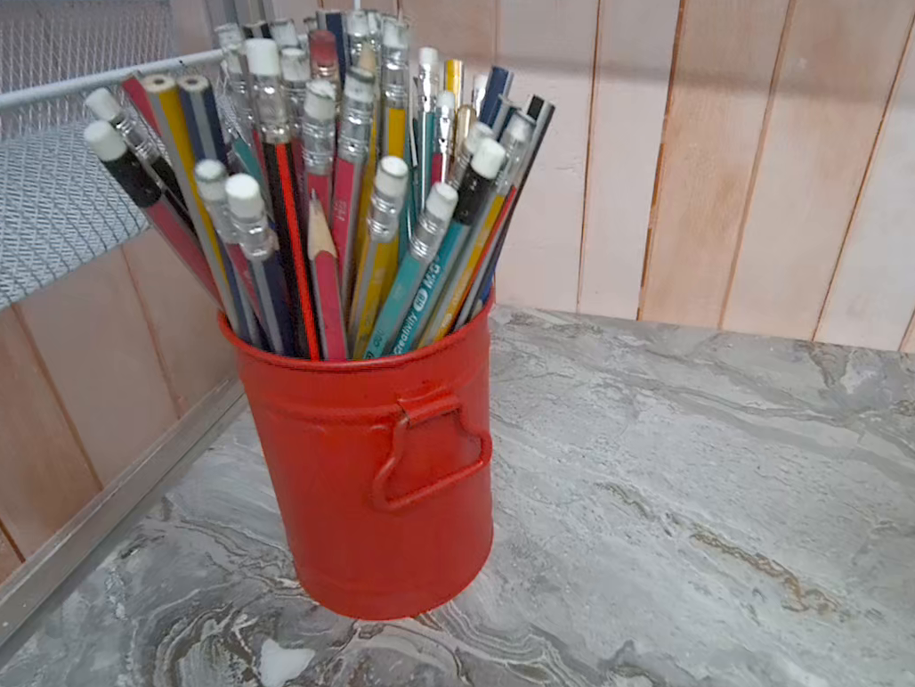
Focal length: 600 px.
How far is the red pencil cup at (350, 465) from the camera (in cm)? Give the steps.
Actual size ≈ 7.6 cm
Edges: (270, 470), (490, 457)
Apparent size = √((490 - 270)² + (470 - 457)²) = 220 px
Distance = focal length × actual size / apparent size = 600 × 7.6 / 220 = 20.7 cm
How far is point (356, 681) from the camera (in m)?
0.218
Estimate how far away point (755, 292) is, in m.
0.446
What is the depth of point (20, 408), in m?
0.294
